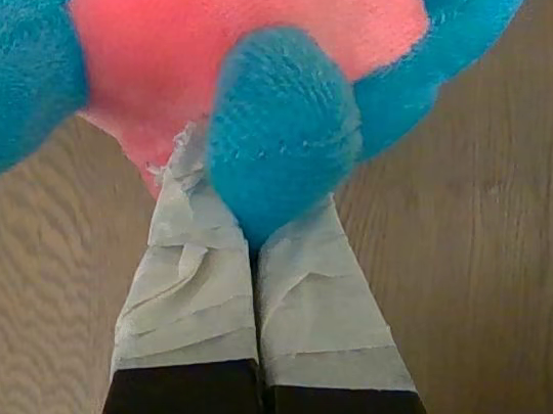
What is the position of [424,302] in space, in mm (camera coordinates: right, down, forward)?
(123, 81, 601)

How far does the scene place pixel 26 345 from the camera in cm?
56.2

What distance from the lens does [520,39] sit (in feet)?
1.960

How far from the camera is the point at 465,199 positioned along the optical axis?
60.0cm

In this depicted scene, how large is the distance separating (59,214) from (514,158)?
0.394 metres

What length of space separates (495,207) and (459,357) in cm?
13.3

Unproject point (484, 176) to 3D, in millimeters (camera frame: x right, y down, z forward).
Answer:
(174, -28, 601)

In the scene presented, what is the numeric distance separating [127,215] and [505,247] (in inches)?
12.80

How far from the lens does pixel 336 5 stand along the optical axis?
0.420 feet

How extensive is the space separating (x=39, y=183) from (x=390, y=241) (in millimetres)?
307

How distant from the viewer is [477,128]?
0.598m

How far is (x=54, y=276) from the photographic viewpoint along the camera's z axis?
0.561 m

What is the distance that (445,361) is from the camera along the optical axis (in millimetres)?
606

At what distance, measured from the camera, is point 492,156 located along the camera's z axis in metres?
0.601

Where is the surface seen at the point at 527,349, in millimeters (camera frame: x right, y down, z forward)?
(210, 120, 613)

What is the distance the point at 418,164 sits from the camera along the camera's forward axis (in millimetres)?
594
